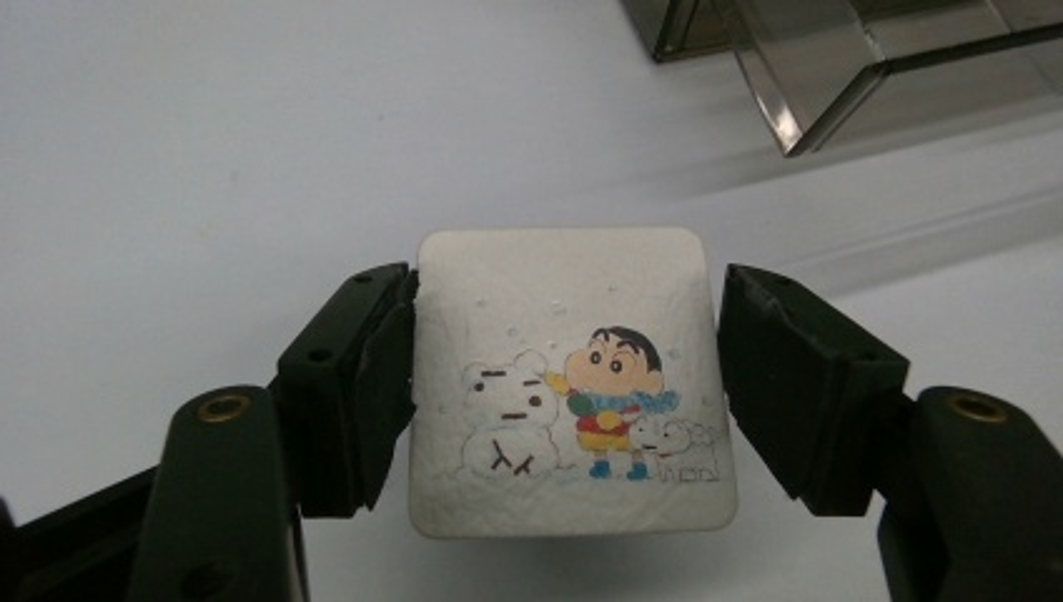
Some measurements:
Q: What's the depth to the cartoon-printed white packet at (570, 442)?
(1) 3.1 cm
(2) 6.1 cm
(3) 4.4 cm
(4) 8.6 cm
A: (4) 8.6 cm
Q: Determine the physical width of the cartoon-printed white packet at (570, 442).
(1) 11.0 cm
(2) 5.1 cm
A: (2) 5.1 cm
